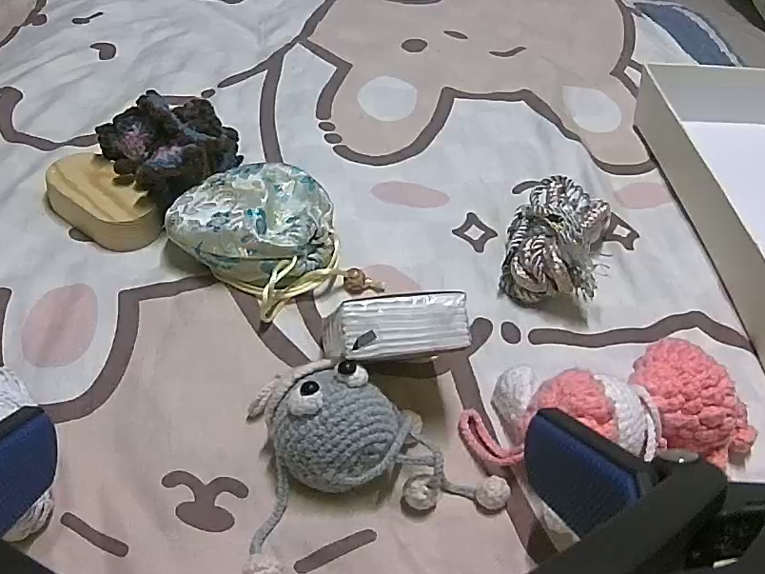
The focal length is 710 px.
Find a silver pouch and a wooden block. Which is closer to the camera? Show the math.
Silver pouch: pixel (402, 323), depth ≈ 28.4 cm
Wooden block: pixel (103, 207), depth ≈ 41.6 cm
Compare the depths: 28.4 < 41.6
Closer: silver pouch
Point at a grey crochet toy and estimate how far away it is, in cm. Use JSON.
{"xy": [341, 425], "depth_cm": 26.9}
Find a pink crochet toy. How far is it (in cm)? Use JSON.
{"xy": [664, 402], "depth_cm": 27.5}
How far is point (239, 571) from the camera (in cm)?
25.9
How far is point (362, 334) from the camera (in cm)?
28.2
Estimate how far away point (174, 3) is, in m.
0.679
